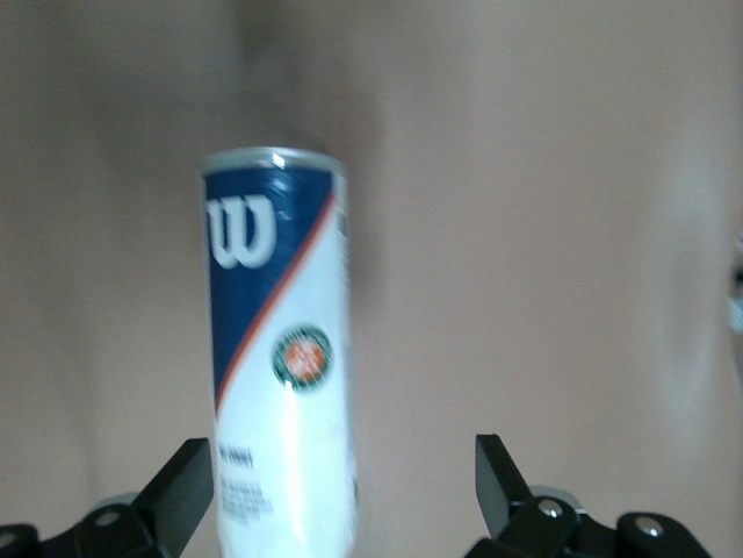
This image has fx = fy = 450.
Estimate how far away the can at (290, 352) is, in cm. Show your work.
Actual span ~ 5.9 cm
Endpoints: (213, 355), (348, 351)
Span in the image = sqrt((348 - 213)**2 + (355 - 351)**2) = 135 px
Distance = focal length * actual span / span in the image = 450 * 5.9 / 135 = 19.7 cm
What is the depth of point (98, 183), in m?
0.25
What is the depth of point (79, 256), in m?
0.25
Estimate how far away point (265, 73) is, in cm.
26.5
